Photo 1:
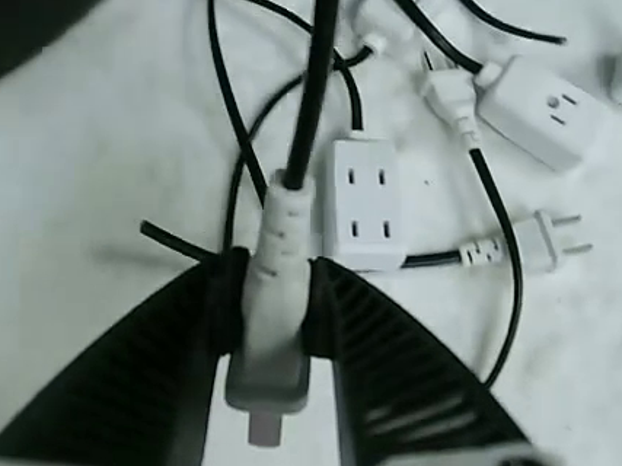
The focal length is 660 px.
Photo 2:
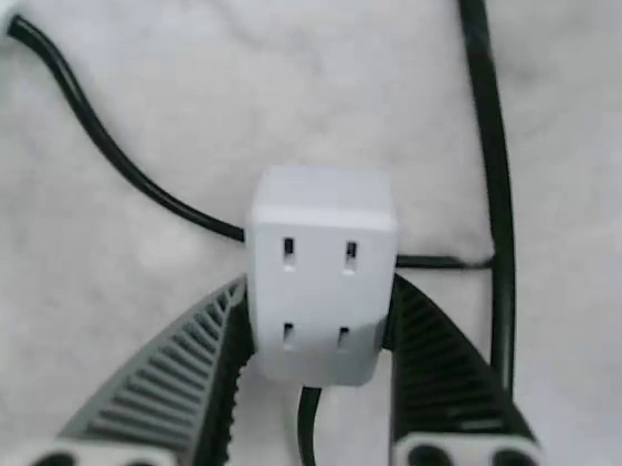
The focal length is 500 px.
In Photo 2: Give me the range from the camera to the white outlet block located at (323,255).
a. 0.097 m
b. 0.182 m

a

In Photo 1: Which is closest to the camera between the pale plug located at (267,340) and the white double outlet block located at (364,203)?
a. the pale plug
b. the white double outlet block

a

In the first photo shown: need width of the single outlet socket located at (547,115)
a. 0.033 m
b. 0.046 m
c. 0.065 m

b

